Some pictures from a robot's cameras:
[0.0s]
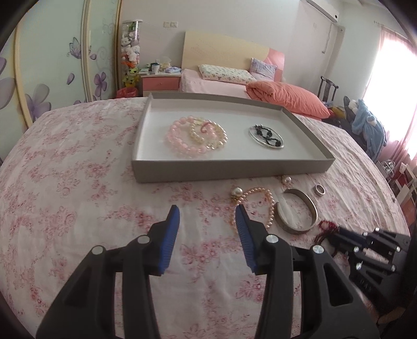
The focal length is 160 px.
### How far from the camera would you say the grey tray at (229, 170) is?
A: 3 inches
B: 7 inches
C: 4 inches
B

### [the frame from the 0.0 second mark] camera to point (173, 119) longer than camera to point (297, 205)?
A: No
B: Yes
B

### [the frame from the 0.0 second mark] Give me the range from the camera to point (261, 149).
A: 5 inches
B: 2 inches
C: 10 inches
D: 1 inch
C

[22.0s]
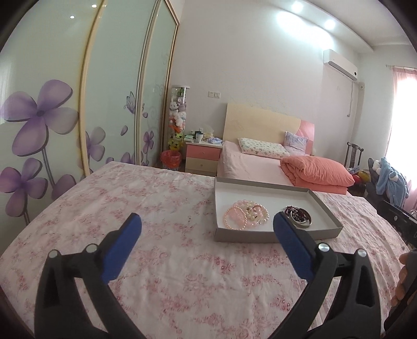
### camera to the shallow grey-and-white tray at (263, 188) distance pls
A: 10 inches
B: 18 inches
B

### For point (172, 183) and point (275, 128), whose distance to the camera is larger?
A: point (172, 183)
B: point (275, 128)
B

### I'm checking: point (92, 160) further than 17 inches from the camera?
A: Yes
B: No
A

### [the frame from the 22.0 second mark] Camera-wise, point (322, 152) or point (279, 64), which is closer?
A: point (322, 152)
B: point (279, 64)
B

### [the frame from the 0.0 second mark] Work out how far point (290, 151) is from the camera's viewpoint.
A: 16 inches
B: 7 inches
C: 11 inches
C

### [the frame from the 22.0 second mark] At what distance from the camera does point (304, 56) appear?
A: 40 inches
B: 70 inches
B

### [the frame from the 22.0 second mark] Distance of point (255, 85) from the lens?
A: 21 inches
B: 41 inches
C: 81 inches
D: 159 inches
C

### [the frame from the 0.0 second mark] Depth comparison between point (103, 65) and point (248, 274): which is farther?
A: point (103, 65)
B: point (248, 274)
A

